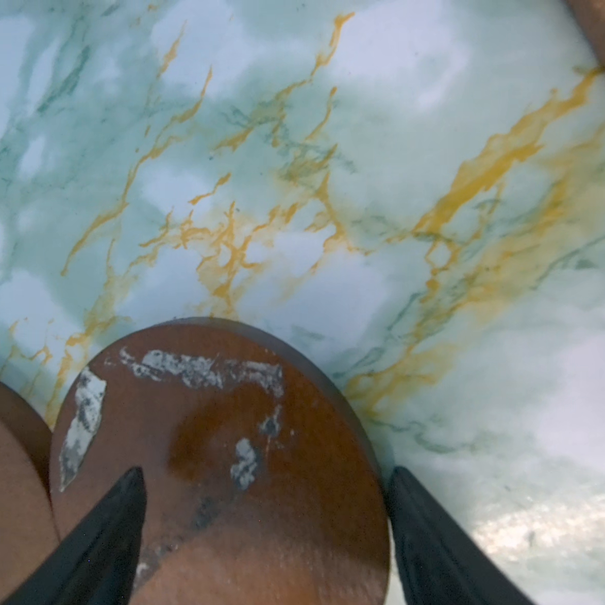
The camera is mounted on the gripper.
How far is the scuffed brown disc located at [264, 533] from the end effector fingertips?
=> Approximately 16 millimeters.
